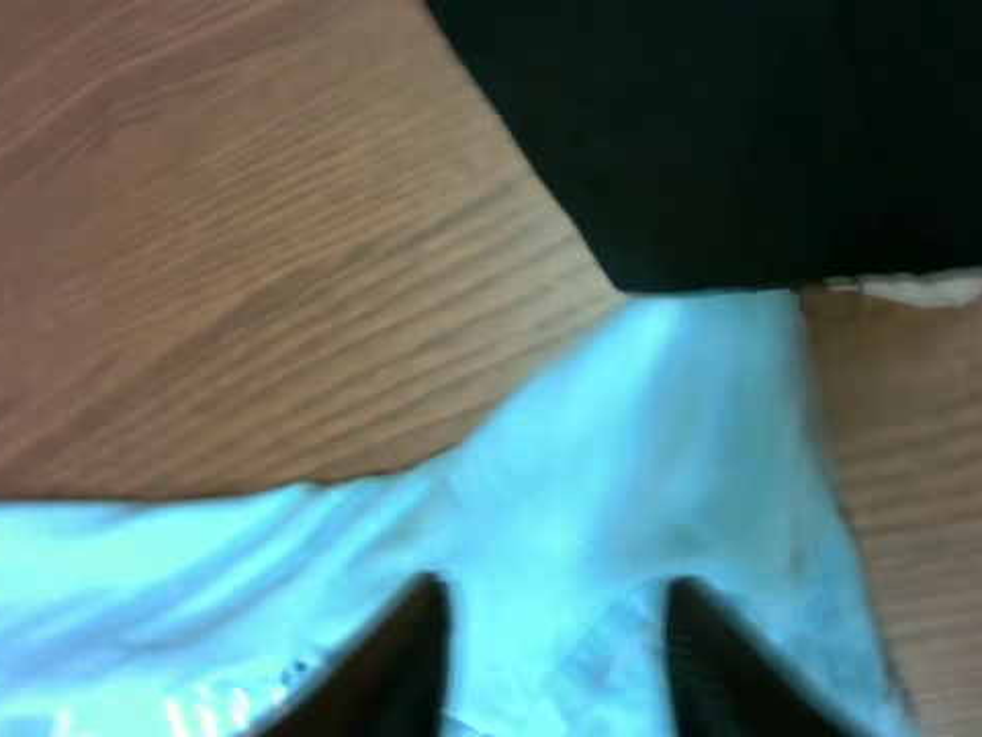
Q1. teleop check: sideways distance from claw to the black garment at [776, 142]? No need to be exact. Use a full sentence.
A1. The lateral move that lines the hand up with the black garment at [776, 142] is 34 mm right.

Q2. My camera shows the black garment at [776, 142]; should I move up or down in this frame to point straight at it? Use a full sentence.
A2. In the gripper's camera frame, the direction toward the black garment at [776, 142] is up.

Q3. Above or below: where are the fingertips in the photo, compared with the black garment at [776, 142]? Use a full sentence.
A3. The fingertips appear below the black garment at [776, 142] in the photo.

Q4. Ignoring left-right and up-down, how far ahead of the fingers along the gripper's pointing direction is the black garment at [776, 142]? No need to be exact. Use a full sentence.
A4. Along where the gripper points, the separation between its tips and the black garment at [776, 142] is 36 mm.

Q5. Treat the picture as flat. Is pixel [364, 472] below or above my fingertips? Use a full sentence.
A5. Pixel [364, 472] appears above the fingertips in the picture.

